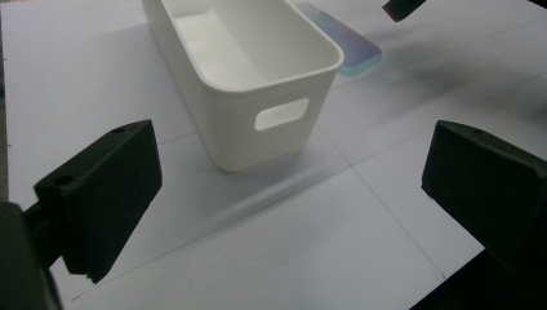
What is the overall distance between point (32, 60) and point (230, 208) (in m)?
0.267

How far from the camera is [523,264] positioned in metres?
0.063

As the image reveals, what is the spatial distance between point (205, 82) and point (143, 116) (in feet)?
0.439

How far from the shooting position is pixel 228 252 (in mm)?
192

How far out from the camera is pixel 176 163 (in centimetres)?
23.1

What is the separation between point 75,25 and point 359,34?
0.360 metres

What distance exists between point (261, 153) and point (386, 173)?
0.378ft

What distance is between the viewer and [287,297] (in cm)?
17.9

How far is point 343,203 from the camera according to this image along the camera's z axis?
0.225 metres

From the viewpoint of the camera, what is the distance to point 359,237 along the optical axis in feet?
0.688

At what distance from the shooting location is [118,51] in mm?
311

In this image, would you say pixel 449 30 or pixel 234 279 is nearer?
pixel 234 279

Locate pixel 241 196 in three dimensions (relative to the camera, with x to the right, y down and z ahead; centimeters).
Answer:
(-2.5, 3.3, 21.9)

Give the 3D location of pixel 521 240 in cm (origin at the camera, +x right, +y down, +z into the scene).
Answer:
(5.6, 1.9, 6.3)

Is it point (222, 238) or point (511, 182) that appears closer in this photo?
point (511, 182)

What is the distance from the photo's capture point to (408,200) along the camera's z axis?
0.766ft

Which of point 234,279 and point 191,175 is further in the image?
point 191,175

